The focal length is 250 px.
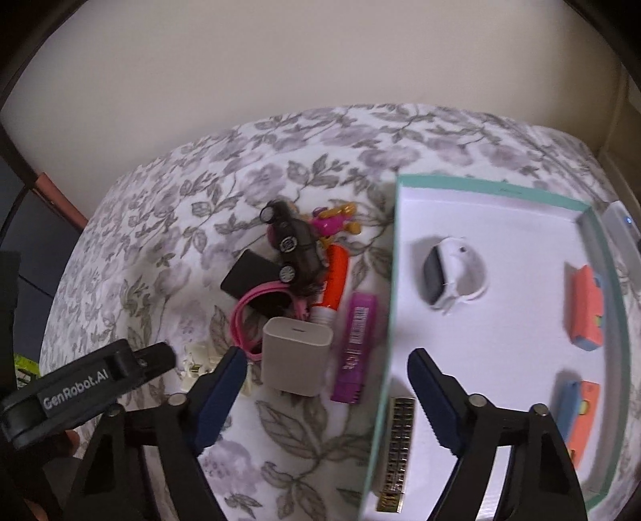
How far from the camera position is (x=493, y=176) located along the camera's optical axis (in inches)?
8.31

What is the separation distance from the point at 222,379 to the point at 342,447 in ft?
0.364

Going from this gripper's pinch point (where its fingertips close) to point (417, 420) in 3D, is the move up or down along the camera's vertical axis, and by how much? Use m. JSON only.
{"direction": "down", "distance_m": 0.057}

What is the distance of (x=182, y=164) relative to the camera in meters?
0.399

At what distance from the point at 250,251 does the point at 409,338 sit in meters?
0.143

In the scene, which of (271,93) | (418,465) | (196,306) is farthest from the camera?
(271,93)

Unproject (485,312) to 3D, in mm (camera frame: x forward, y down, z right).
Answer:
(157, 23, 121)

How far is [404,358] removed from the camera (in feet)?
0.527

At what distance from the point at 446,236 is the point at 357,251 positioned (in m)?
0.080

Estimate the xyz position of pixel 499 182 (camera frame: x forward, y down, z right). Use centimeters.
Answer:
(17.1, -9.1, 16.0)

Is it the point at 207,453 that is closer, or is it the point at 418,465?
the point at 418,465

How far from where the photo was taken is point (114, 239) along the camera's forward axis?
35.9 centimetres

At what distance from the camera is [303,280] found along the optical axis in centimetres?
15.5

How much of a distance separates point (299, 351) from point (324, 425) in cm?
6.3

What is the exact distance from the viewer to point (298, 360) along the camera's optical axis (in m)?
0.144

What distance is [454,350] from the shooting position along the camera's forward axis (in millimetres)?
153

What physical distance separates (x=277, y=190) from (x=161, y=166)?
40.8cm

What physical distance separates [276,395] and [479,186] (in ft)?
0.823

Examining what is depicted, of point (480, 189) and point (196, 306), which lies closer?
point (480, 189)

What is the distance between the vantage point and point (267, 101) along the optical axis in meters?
0.367

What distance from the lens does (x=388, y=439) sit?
0.122m

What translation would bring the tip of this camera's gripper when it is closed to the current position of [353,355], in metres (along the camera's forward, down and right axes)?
(0.033, 0.014, 0.019)

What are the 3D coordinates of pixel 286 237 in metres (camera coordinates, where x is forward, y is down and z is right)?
(0.160, -0.029, -0.025)

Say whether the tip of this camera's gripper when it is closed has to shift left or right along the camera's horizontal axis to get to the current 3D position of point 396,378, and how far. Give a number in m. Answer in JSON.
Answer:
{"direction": "right", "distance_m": 0.048}

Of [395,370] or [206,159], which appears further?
[206,159]

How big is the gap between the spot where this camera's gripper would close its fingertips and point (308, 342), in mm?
16

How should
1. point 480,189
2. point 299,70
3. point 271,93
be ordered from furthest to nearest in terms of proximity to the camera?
point 271,93, point 299,70, point 480,189
